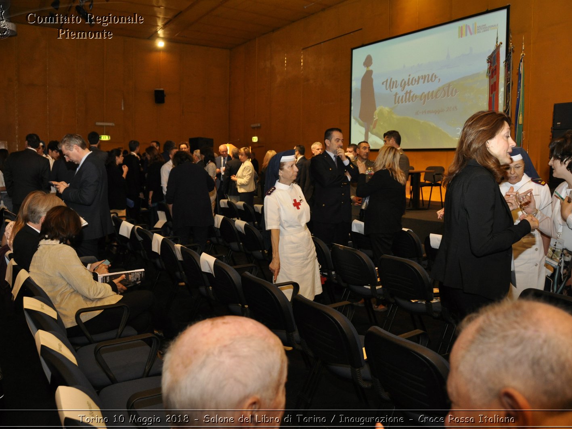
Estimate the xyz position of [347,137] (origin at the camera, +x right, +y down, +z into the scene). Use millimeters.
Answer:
(1636, -2050, 11963)

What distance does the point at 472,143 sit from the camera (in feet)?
7.04

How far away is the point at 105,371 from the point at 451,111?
28.0 feet

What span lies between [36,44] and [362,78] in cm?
1012

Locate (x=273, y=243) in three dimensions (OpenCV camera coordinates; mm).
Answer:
(-95, 227, 3601)

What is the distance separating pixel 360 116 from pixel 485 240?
32.2 feet

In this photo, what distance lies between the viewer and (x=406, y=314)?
4352 mm

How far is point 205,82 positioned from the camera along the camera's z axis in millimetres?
16514

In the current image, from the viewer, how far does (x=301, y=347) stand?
2708 mm

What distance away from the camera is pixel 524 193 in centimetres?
261

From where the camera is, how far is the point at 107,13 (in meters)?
12.8

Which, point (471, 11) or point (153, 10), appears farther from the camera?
point (153, 10)

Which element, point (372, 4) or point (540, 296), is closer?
point (540, 296)

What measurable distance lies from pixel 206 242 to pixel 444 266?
4.45m

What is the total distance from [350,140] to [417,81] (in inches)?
99.2

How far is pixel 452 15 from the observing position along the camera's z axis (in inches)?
359

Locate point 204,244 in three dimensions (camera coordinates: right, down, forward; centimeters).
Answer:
(-104, 39, 588)

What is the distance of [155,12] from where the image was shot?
12474 mm

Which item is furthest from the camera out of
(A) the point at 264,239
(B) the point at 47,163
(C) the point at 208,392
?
(B) the point at 47,163

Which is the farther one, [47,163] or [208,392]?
[47,163]

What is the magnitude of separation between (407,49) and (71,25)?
10.1 m

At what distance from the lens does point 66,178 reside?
6172 millimetres

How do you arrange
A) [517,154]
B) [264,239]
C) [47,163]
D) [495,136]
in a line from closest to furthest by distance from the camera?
[495,136], [517,154], [264,239], [47,163]
